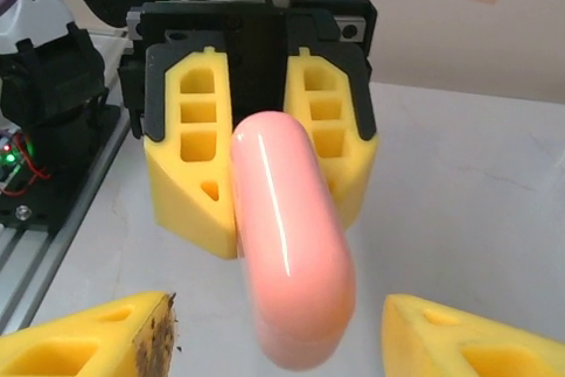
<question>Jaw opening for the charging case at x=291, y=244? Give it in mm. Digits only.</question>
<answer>22</answer>
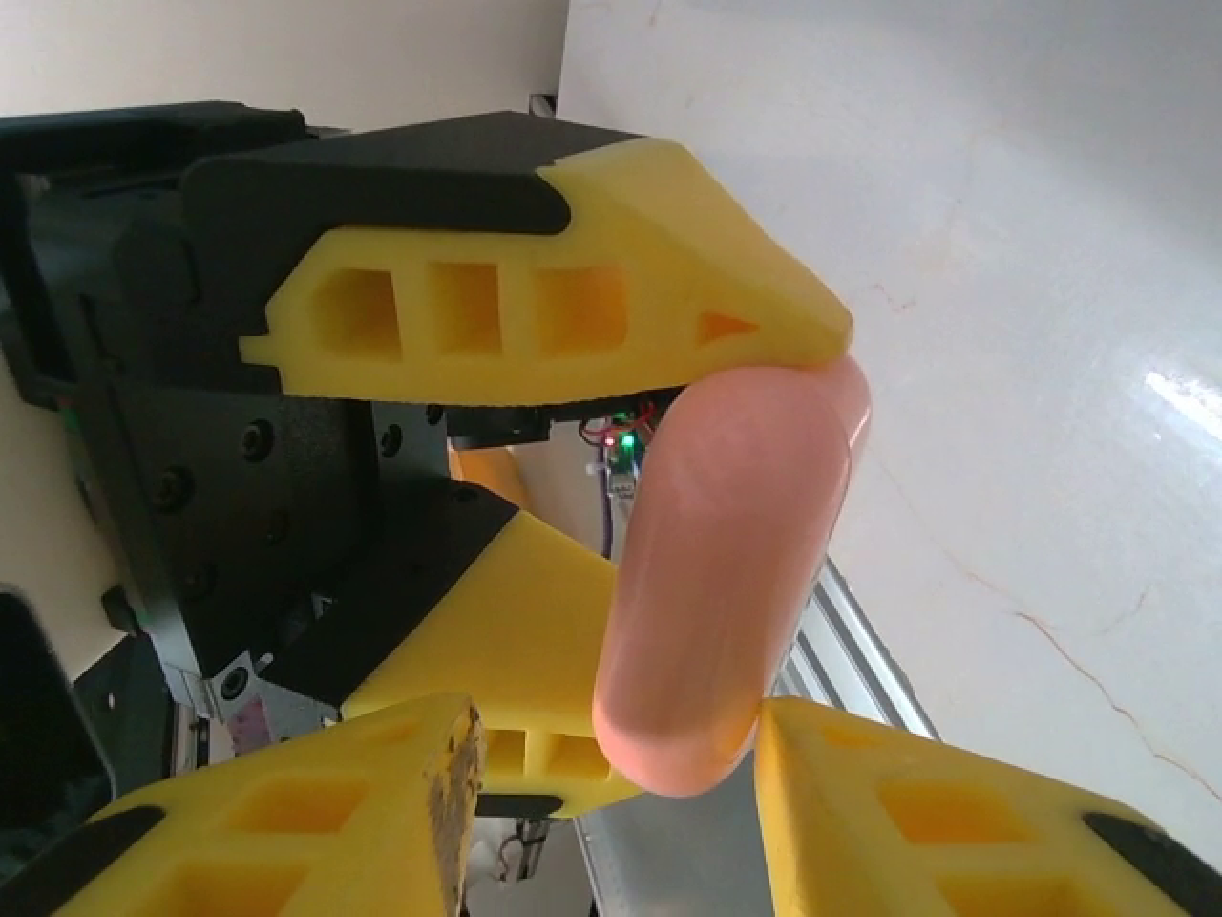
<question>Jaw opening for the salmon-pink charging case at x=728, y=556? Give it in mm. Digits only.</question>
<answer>21</answer>
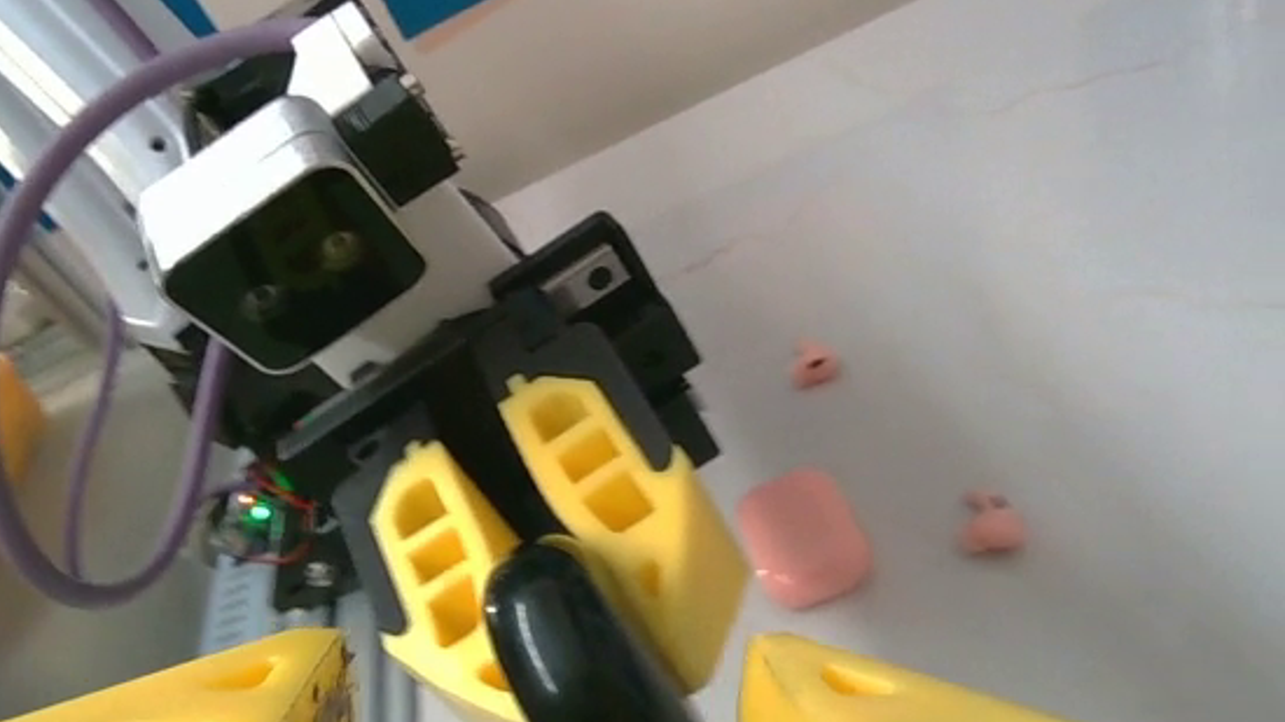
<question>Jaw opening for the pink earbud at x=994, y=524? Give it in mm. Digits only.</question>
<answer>21</answer>
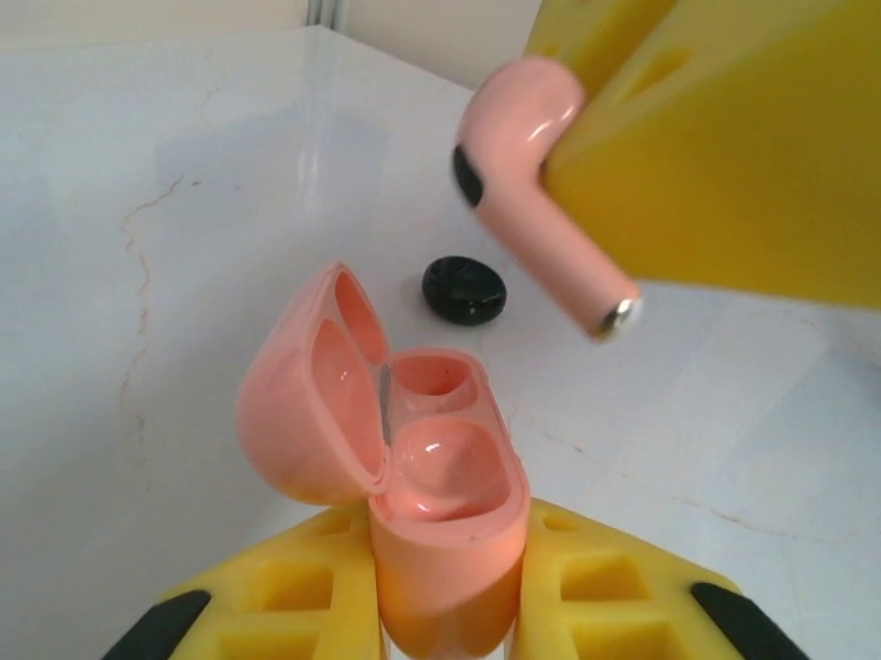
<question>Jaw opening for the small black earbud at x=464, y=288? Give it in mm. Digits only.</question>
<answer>48</answer>
